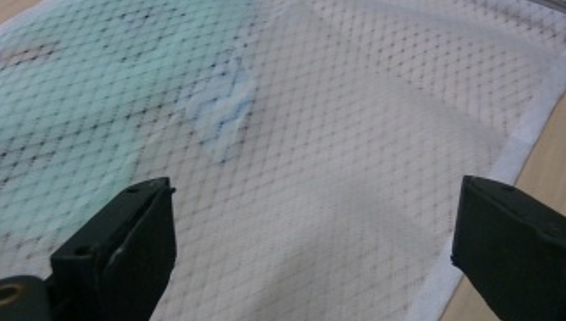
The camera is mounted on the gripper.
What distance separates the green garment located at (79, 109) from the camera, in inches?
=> Roughly 7.3 inches.
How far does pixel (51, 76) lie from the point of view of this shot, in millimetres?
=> It's about 194 millimetres away.
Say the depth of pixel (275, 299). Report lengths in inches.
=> 5.8 inches or so.
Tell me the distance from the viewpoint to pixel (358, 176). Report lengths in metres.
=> Close to 0.178 metres.
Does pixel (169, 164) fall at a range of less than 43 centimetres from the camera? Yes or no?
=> Yes.
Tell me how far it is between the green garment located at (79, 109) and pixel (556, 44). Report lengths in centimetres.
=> Approximately 27.2 centimetres.
